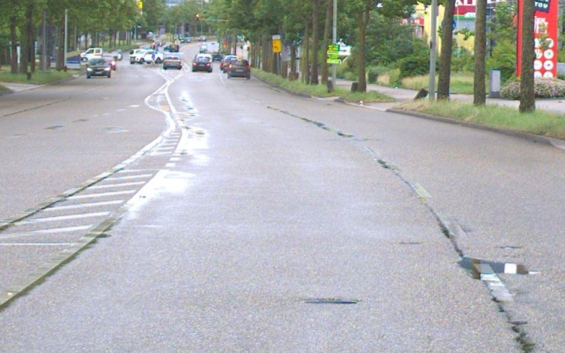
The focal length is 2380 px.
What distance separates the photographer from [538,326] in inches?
561

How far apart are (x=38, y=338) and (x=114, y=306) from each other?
1932 millimetres

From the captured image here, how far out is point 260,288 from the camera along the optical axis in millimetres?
16623

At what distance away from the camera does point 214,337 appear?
13704 mm

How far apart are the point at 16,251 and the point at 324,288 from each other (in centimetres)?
418

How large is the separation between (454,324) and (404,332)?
21.8 inches

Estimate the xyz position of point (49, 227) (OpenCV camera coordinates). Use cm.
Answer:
(-218, 47, 2248)

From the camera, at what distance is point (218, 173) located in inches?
1284

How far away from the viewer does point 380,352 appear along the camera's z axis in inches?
513

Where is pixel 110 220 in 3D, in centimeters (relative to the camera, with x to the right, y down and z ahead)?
(-170, 43, 2372)

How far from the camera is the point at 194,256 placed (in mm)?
19227

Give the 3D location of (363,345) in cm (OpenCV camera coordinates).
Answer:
(45, 94, 1330)

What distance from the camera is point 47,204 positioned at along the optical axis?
25907mm

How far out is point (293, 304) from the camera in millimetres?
15543

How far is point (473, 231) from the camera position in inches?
874

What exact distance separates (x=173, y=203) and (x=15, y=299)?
996cm
